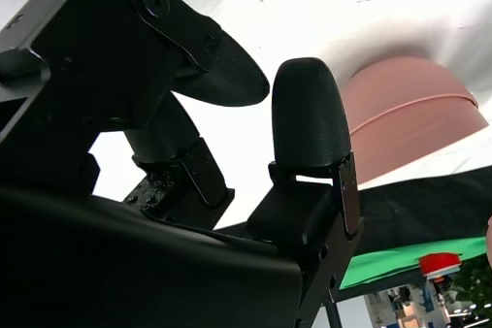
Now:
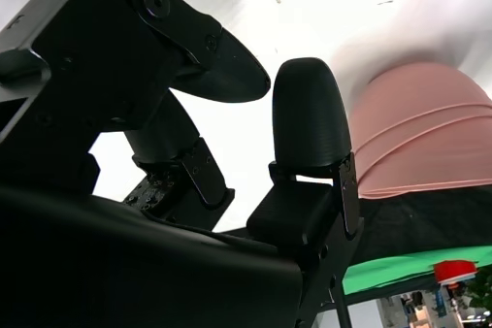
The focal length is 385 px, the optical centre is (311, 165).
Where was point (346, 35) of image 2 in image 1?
[328, 32]
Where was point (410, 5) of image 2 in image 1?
[389, 2]
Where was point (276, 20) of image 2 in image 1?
[259, 18]
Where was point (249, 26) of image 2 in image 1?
[234, 24]
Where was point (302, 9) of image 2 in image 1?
[285, 7]
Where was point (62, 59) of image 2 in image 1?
on the gripper
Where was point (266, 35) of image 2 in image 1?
[250, 33]
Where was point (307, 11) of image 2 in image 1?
[289, 9]
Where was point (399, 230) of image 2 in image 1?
[384, 225]
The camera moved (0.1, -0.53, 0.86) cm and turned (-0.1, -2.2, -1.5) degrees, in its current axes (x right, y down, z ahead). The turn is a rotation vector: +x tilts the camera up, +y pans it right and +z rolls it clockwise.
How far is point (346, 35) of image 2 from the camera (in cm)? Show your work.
Match in image 1: (328, 32)
Lens distortion: small
With the camera's turn undone = (328, 32) rotated by (0.1, 2.2, 1.5) degrees = (346, 32)
Disparity in y = 32 - 35 = -3 px, too small to triangulate
Depth by eye ≈ 27.4 cm
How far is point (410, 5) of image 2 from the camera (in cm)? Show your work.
Match in image 1: (389, 2)
Lens distortion: small
With the camera's turn undone = (389, 2) rotated by (0.1, 2.2, 1.5) degrees = (409, 2)
Disparity in y = 2 - 5 = -3 px, too small to triangulate
Depth by eye ≈ 25.9 cm
